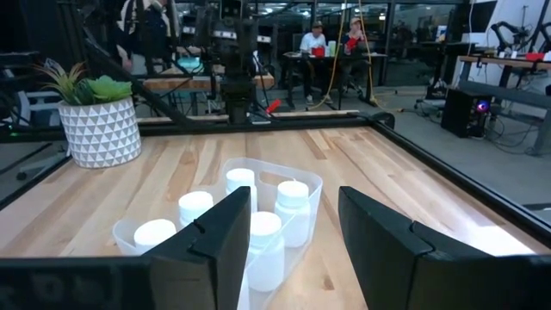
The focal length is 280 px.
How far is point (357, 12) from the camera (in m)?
3.78
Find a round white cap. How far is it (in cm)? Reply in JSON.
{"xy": [294, 192], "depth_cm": 31.6}
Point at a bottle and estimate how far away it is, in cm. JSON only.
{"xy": [297, 223], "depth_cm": 28.6}
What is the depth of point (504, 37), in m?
3.10
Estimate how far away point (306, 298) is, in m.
0.27
